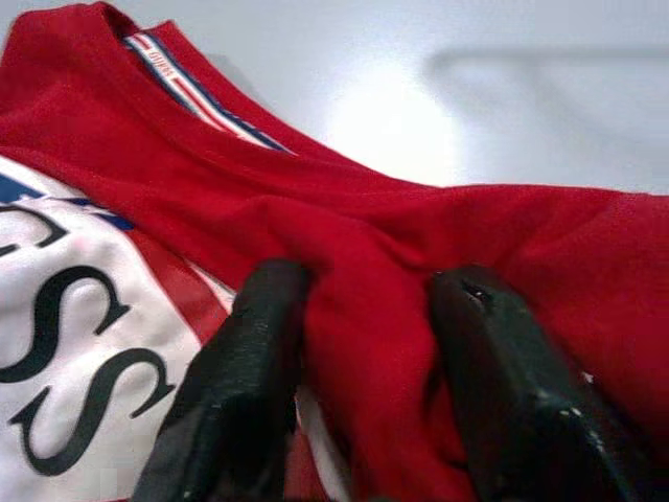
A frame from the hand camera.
- What's the front-to-back distance from the point at (615,413) to the point at (118,389), relative to the camera in cm? Answer in JSON.
- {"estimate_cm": 3.6}
- What's the depth to the point at (423,481) in cm? Answer in JSON.
- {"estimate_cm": 6.6}
- For the point at (26,41) and the point at (61,402), which is farther from the camera? Answer in JSON.
- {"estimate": "point at (26,41)"}
- The point at (53,415) is how far from the camera in cm? Answer in JSON.
- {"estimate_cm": 9.3}
- What's the range from the camera to the point at (531,133) in cm? Answer in JSON.
- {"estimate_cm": 13.9}
